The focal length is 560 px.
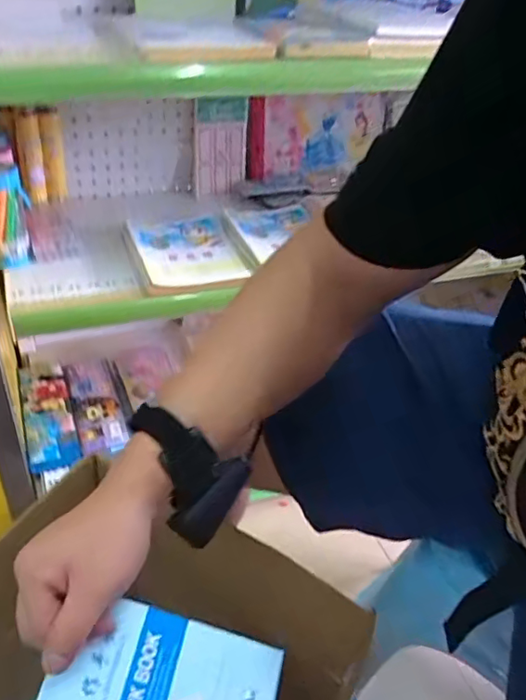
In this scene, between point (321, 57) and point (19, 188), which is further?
point (19, 188)

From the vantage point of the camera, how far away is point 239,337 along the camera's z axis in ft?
1.34

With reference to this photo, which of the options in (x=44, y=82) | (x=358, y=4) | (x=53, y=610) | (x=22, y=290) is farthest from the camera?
(x=358, y=4)

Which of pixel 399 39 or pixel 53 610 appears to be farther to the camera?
pixel 399 39

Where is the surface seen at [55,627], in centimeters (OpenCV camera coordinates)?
(-12.3, 16.3, 31.4)

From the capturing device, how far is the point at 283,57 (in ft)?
2.00

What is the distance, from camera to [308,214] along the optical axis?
3.054 feet

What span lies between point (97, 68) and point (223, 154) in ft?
1.40

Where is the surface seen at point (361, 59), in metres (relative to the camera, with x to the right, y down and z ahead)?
(0.103, -0.314, 0.640)

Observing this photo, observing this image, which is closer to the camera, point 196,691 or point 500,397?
point 196,691

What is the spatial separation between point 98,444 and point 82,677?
23.08 inches

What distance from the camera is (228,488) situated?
41.6cm

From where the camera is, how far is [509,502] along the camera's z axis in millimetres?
387

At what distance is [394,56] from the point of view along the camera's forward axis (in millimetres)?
653

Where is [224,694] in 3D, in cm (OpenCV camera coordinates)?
(-2.5, 21.7, 34.5)

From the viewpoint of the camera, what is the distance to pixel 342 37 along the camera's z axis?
2.085ft

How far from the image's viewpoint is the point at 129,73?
22.36 inches

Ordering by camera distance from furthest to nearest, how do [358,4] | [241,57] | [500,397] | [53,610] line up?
1. [358,4]
2. [241,57]
3. [500,397]
4. [53,610]

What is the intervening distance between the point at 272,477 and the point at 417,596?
19.1cm

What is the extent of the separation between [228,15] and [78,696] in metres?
0.88

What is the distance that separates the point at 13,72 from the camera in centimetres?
51.6

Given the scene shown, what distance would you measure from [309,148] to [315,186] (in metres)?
0.09

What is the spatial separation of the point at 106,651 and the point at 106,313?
46.8 centimetres
